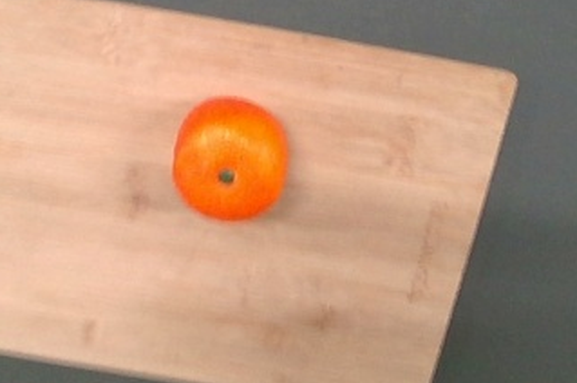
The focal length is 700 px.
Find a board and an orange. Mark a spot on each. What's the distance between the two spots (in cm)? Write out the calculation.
Board: pixel (78, 262), depth ≈ 45.2 cm
Orange: pixel (232, 154), depth ≈ 37.1 cm
Offset in the image plane ≈ 11.9 cm
Depth offset = 45.2 − 37.1 = 8.1 cm
Total distance = √(offset in the image plane² + depth offset²) = √(11.9² + 8.1²) = 14.4 cm
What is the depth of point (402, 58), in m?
0.408
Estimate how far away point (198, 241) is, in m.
0.446
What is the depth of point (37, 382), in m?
0.492
